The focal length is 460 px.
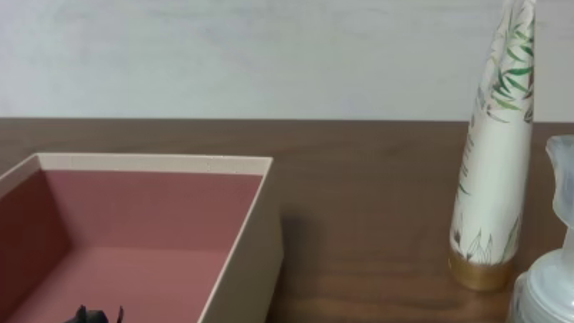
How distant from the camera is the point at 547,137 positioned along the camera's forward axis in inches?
20.72

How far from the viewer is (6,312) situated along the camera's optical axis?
13.61 inches

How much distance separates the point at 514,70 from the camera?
0.252 meters

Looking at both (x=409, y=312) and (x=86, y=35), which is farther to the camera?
(x=86, y=35)

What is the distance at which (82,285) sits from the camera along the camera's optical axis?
0.373 meters

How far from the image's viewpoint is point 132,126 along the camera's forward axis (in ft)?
2.133

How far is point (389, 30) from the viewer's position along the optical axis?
54.6cm

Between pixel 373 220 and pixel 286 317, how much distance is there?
132mm

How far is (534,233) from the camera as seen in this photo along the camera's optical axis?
1.225ft

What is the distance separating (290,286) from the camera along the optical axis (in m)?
0.350

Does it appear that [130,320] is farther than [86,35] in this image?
No

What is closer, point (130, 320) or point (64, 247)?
point (130, 320)

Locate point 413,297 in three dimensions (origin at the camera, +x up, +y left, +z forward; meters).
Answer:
(-0.099, -0.092, 0.325)

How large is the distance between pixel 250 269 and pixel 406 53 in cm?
37.4

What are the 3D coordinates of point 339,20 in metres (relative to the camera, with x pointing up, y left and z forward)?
(0.167, -0.064, 0.553)

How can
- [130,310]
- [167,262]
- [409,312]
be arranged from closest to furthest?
[409,312] < [130,310] < [167,262]

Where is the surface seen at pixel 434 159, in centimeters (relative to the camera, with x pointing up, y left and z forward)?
(0.3, -16.5, 50.1)

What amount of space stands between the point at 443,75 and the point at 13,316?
1.614 ft

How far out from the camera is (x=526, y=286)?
0.168m

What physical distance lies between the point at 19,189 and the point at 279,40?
0.336m

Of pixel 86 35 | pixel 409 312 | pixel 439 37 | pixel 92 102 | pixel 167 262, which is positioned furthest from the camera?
pixel 92 102

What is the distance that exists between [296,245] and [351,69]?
0.890 ft

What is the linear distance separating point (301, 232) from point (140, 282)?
0.445 ft
